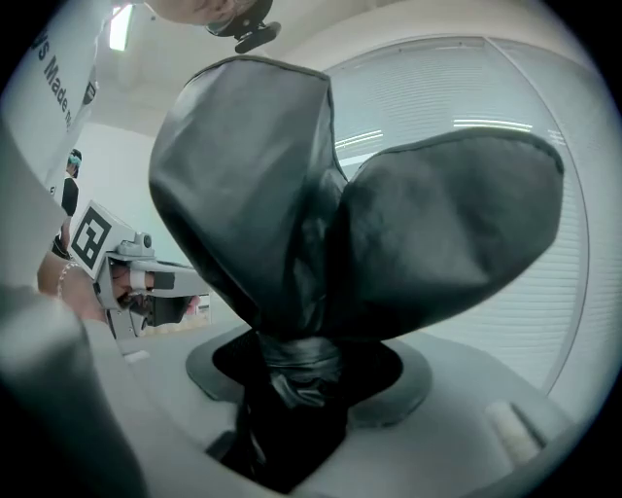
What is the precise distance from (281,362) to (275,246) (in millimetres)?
73

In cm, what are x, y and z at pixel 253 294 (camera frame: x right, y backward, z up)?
(-2.8, -6.6, -2.3)

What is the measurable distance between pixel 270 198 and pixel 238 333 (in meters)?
0.07

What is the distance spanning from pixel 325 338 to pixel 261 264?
0.06m

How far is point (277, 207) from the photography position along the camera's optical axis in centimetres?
6.7

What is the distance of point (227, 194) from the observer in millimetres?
56

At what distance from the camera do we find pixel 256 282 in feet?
0.22

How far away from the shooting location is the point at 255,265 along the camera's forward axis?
6.5 centimetres

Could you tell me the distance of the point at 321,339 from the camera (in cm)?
7.9

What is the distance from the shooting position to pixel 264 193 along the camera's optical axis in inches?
2.49

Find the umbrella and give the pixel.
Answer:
(321, 224)

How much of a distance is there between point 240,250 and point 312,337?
6.4 centimetres

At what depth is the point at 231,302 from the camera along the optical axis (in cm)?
6.9

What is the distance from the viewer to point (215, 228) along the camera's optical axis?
2.17 inches

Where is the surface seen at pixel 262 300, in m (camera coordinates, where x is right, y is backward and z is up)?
(-0.024, -0.068, -0.027)
